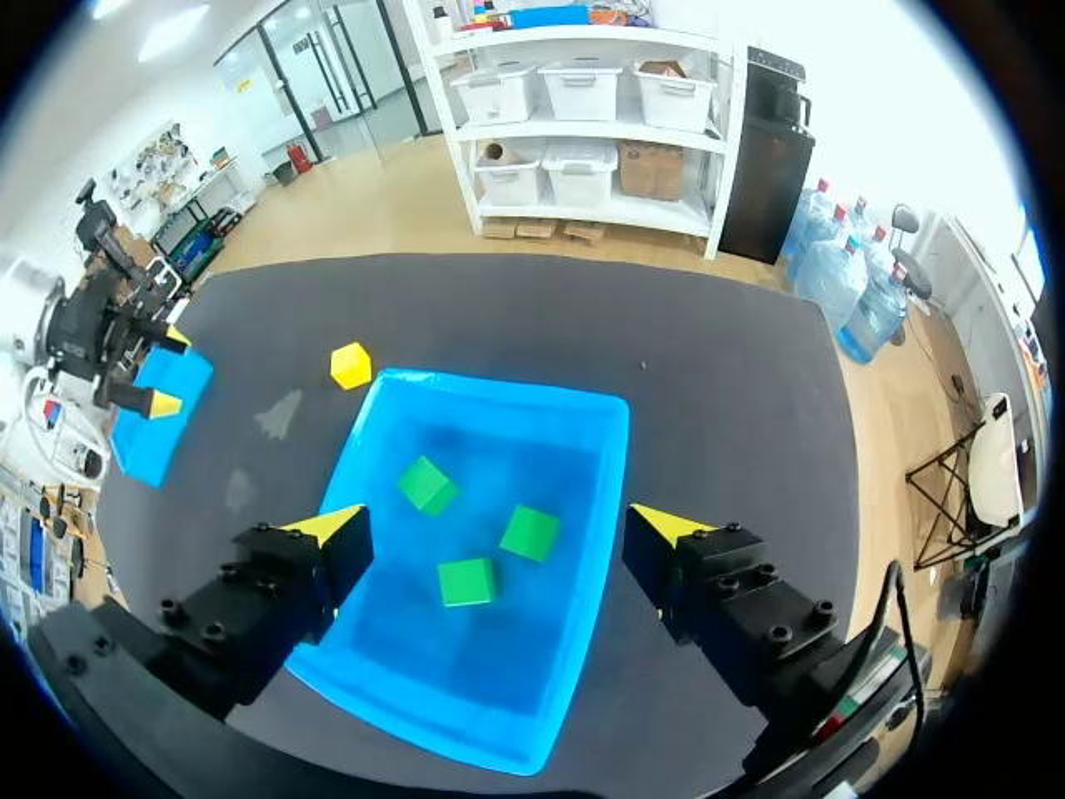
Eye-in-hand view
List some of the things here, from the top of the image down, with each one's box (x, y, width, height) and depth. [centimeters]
1. white shelf: [456, 98, 270, 57], 93.1 cm
2. white storage bin: [542, 140, 77, 66], 117.8 cm
3. cardboard box: [621, 141, 63, 60], 118.5 cm
4. white storage bin: [474, 153, 70, 53], 131.0 cm
5. white shelf: [479, 185, 232, 53], 123.4 cm
6. yellow cube: [331, 343, 42, 47], 30.8 cm
7. blue plastic tray: [286, 370, 343, 406], 18.1 cm
8. green cube: [398, 456, 61, 60], 23.1 cm
9. green cube: [499, 506, 62, 57], 21.0 cm
10. green cube: [438, 558, 58, 50], 19.2 cm

